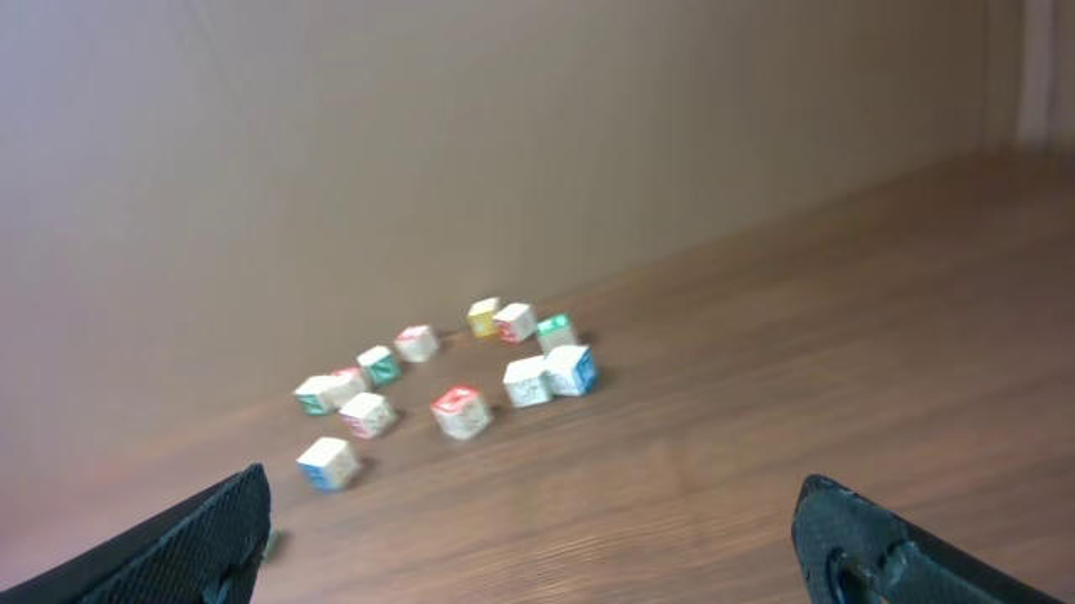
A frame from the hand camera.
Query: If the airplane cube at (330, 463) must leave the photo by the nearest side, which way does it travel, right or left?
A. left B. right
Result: A.
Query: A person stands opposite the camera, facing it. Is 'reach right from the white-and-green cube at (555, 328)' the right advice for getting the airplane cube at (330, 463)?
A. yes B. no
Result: A.
